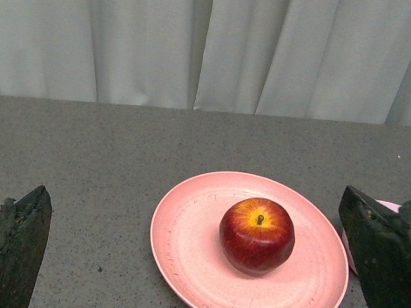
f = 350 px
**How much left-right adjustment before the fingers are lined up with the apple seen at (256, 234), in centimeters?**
9.0 centimeters right, approximately.

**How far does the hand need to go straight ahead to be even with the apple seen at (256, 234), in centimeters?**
I'd say 18.0 centimeters.

